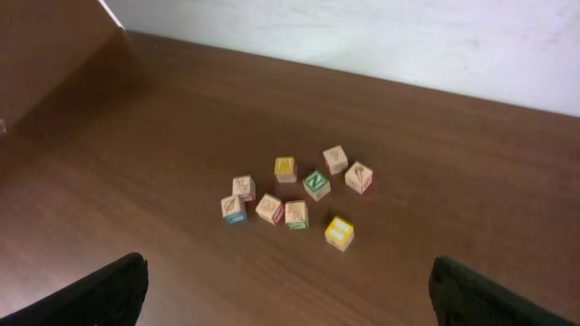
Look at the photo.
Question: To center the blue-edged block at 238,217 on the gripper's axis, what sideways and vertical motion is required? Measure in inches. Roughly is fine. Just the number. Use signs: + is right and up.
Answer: (-3, -8)

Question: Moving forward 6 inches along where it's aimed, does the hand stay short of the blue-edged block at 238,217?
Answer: yes

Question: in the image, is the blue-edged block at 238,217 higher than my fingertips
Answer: yes

